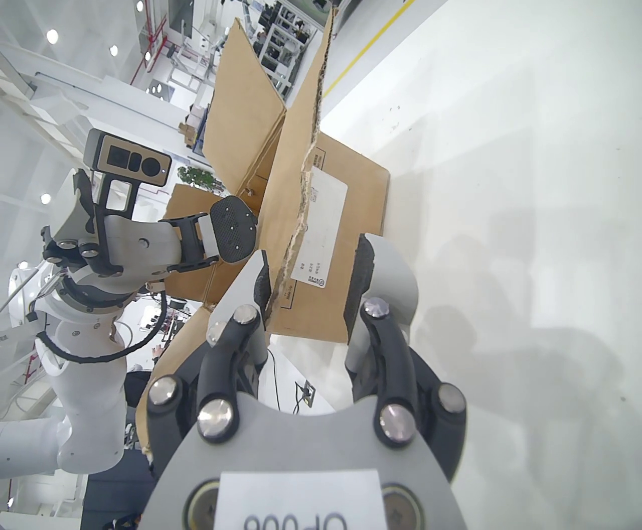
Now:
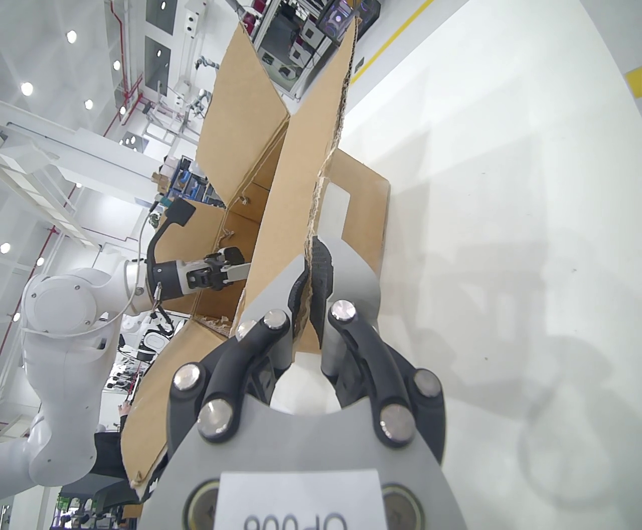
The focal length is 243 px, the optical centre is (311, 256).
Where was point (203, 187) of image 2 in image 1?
hidden
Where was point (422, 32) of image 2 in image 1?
out of view
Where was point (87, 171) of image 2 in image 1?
[116, 122]
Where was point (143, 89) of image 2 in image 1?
[167, 31]
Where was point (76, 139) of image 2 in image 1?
[103, 88]
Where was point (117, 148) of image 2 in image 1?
[144, 98]
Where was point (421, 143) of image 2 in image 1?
[530, 70]
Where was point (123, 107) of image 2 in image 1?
[148, 53]
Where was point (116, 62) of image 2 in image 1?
[139, 3]
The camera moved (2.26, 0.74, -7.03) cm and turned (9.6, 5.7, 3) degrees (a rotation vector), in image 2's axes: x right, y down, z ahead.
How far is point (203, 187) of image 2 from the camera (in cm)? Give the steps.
Same point in image 1: hidden, so can't triangulate
Depth by eye ≈ 596.1 cm
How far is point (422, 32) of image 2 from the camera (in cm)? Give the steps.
Same point in image 1: out of view, so can't triangulate
Depth by eye ≈ 141.7 cm
